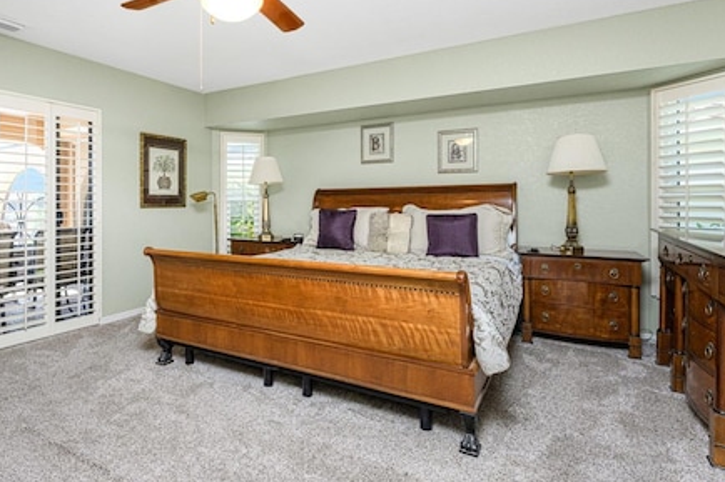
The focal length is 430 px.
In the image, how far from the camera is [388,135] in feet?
16.0

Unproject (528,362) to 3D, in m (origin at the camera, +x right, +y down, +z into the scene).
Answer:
(1.18, 0.87, 3.54)

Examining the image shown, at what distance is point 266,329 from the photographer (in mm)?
2779

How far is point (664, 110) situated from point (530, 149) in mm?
1007

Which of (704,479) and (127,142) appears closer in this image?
(704,479)

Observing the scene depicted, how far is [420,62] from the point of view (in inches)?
157

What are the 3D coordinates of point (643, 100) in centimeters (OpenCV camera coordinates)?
(237, -124, 404)

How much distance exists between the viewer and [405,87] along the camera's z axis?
4071 millimetres

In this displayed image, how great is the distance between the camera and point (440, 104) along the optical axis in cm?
426

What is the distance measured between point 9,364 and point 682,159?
5.38 metres

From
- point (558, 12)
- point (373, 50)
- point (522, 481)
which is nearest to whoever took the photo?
point (522, 481)

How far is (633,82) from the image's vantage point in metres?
3.76

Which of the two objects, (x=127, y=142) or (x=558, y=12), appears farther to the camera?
(x=127, y=142)

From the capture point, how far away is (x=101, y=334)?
374 centimetres

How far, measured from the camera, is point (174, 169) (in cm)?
477

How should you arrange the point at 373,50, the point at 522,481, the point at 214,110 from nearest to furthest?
the point at 522,481
the point at 373,50
the point at 214,110

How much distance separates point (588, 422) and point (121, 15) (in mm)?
3976

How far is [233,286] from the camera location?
111 inches

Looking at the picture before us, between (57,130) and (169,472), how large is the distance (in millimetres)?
3198

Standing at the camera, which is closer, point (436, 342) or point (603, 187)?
point (436, 342)

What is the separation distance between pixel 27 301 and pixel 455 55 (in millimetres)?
4333

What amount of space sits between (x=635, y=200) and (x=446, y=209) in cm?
155

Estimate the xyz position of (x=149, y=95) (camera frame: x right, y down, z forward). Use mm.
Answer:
(-2383, -1625, 4366)
